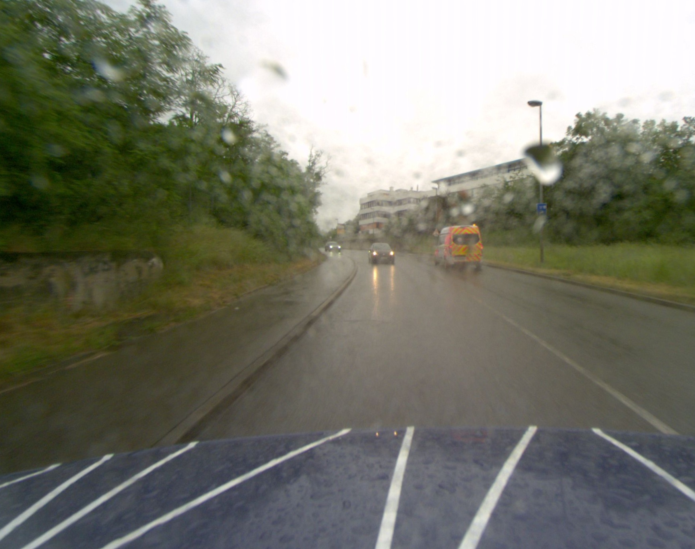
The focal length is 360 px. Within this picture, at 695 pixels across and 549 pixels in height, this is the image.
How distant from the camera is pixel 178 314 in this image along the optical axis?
7888 millimetres

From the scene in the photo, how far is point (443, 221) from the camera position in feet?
166

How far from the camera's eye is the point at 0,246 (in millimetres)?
6126

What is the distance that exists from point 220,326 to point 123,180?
3.65 m

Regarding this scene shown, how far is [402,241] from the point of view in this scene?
55.6 m

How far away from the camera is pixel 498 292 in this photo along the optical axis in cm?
1068

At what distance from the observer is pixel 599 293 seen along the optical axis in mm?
9120

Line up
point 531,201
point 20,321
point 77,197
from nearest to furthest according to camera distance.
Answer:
point 20,321 → point 77,197 → point 531,201

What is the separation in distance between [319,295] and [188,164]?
5.44 meters

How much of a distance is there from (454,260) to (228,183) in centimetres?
1183

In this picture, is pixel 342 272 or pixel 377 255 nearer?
pixel 342 272

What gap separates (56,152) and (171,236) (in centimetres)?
326

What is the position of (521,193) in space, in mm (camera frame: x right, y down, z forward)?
(20429, -9405, 38615)

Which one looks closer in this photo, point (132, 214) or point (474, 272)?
point (132, 214)

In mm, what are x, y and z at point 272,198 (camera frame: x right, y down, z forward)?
(-3840, -4194, 20445)

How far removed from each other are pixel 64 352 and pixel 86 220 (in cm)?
399

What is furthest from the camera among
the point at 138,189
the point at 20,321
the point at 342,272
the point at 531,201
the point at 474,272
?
the point at 531,201

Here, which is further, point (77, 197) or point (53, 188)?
point (77, 197)

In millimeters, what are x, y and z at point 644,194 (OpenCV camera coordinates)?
(19359, -5147, 20179)

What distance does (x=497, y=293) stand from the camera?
410 inches

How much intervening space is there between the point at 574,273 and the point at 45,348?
1438 cm

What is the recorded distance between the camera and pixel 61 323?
6.64m

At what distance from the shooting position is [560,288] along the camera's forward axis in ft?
34.6
